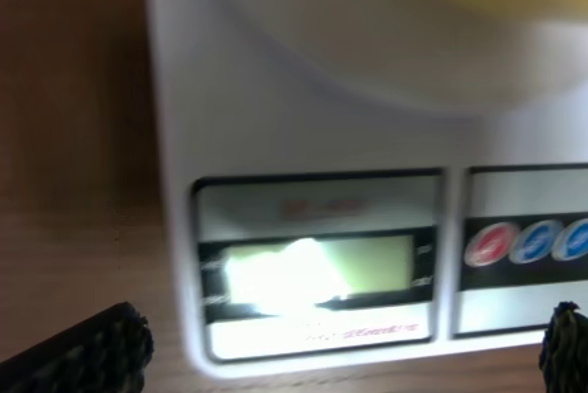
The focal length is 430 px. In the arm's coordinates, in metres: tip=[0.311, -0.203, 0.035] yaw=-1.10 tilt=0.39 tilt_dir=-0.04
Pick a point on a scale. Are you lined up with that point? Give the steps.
Scale: pixel (390, 230)
Going straight down, the gripper lands at: (330, 292)
Offset right in the picture ≈ 0.017 m
Offset up in the picture ≈ 0.017 m
Picture right, in the arm's axes = (cos(yaw), sin(yaw)) = (cos(-1.10), sin(-1.10)) = (0.454, -0.891)
Picture up, in the arm's axes = (-sin(yaw), cos(yaw)) = (0.891, 0.454)
Move = offset right × picture right + offset up × picture up = 0.017 × (0.454, -0.891) + 0.017 × (0.891, 0.454) = (0.023, -0.007) m
Target = tip + move = (0.311, -0.203) + (0.023, -0.007) = (0.334, -0.210) m
Distance to move = √(0.023² + (-0.007)²) = 0.024 m
Lined up (within 0.02 m)? 0.024 ≥ 0.02, so no
